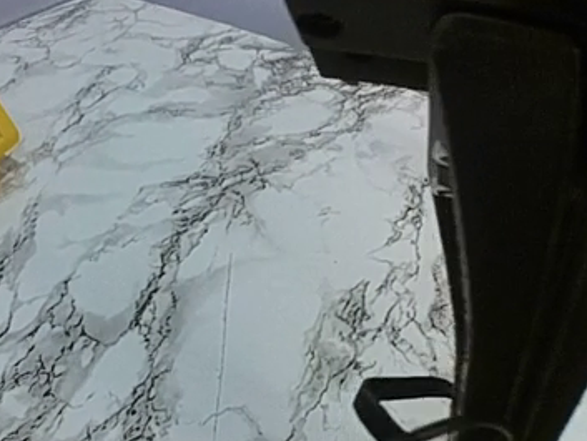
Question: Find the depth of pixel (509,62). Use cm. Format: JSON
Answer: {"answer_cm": 6.9}

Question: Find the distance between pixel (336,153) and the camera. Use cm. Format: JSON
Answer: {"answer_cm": 45.7}

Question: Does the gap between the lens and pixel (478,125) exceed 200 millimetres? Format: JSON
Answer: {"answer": false}

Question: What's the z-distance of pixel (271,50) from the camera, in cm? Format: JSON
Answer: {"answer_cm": 59.4}

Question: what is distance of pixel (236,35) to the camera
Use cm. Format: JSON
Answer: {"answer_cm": 61.2}

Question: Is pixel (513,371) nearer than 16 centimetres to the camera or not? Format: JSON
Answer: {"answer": true}

